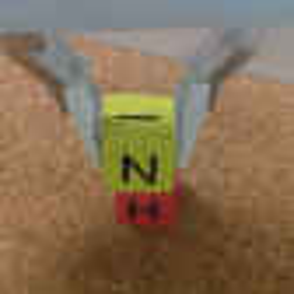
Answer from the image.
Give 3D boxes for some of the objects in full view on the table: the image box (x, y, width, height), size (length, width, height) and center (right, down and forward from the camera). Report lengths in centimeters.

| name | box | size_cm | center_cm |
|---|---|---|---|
| red letter block | [116, 172, 62, 56] | [3.4, 1.3, 3.2] | [0.0, 3.6, 21.0] |

